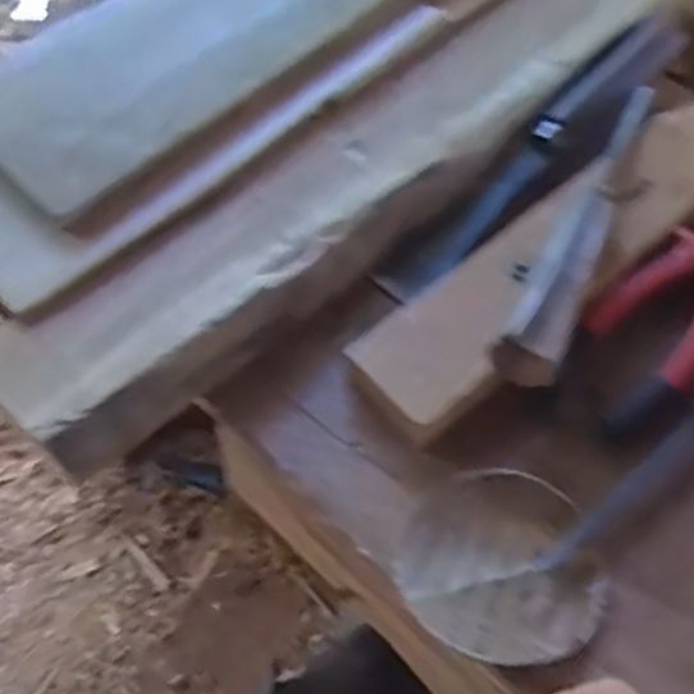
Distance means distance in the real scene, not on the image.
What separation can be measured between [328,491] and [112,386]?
11.6cm

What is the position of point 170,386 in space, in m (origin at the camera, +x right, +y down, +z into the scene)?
(-0.087, 0.019, 0.432)

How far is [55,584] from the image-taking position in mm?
1199

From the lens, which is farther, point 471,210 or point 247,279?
point 471,210

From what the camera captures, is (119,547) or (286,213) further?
(119,547)

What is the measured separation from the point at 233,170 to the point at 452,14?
18.3 cm

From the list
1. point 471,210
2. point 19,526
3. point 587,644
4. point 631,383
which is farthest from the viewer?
point 19,526

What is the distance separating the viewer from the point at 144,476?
128.1 cm

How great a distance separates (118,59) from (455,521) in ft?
1.06

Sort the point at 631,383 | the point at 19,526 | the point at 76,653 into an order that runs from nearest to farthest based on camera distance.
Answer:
1. the point at 631,383
2. the point at 76,653
3. the point at 19,526

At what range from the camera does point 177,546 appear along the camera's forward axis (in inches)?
48.26

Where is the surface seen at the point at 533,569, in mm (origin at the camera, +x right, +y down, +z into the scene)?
(86, 102, 398)

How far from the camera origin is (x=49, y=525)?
126.3cm

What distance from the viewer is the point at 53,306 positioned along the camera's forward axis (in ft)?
1.44

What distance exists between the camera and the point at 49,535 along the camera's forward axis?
1.25 m

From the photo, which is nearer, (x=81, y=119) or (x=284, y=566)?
(x=81, y=119)

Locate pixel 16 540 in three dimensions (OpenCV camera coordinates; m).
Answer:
(-0.479, 0.281, 1.260)

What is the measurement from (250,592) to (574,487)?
2.666ft

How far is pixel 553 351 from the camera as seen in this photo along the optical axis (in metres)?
0.41

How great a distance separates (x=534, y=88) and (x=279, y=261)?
0.20m

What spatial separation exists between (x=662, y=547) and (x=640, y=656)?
5.2 cm

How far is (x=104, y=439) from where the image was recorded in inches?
16.55

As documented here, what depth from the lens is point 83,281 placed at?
447mm
